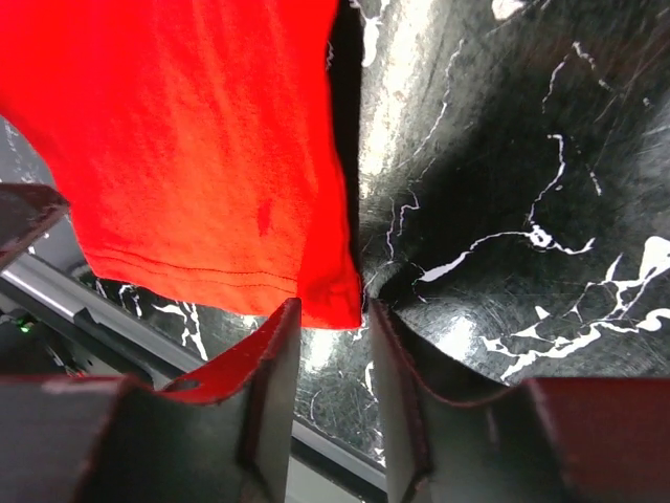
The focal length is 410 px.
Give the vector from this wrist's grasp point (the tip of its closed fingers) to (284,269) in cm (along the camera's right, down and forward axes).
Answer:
(-2.0, -1.4, 1.0)

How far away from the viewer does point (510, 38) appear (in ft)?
0.301

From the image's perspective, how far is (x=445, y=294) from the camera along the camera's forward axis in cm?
13.5

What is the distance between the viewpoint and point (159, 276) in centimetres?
20.0

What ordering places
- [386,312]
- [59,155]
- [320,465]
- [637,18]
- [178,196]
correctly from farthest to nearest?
1. [320,465]
2. [59,155]
3. [178,196]
4. [386,312]
5. [637,18]

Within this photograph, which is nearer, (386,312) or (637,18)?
(637,18)

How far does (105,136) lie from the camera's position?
170mm

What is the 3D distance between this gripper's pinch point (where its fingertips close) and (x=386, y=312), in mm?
27

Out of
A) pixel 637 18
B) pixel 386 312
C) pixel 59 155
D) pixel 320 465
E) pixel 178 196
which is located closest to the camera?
pixel 637 18

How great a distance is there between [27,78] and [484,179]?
18.9 cm

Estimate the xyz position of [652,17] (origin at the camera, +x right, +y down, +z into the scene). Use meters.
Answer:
(0.062, -0.047, 0.080)

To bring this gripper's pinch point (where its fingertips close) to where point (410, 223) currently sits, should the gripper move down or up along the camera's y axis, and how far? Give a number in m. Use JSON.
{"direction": "up", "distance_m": 0.029}

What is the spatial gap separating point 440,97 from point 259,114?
5.8 centimetres

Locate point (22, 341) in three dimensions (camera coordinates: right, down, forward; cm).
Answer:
(-21.8, 5.8, 27.8)

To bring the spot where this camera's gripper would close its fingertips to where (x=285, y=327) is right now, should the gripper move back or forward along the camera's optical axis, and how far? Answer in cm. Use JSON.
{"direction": "back", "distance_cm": 3.3}

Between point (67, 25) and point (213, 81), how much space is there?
6.6 cm

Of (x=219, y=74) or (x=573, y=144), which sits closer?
(x=573, y=144)

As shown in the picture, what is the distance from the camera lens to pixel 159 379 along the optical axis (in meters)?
0.268

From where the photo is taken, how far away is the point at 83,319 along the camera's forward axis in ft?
0.914

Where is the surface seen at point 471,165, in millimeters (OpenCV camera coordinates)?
(36, -24, 110)

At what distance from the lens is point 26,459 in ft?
0.101

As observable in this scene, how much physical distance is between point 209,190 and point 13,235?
77 millimetres

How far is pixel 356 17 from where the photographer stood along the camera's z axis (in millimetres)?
104

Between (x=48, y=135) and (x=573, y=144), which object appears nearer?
(x=573, y=144)

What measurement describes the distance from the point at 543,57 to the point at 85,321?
303 millimetres

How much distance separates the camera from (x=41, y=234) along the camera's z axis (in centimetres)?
16.3
